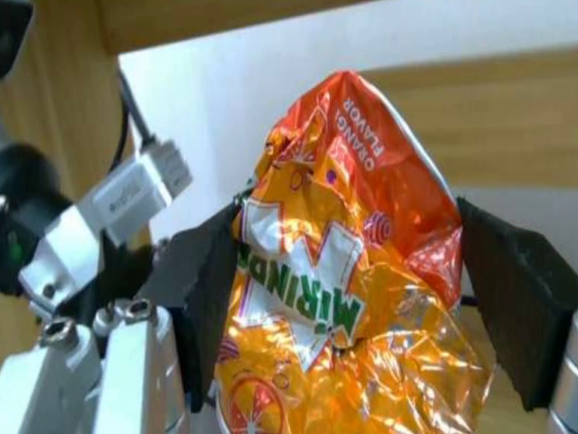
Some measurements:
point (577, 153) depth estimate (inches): 11.4
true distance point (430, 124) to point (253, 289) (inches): 10.6
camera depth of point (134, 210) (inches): 7.5
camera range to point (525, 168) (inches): 12.3
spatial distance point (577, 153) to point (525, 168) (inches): 1.6
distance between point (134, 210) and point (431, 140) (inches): 10.7
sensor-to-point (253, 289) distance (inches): 5.4
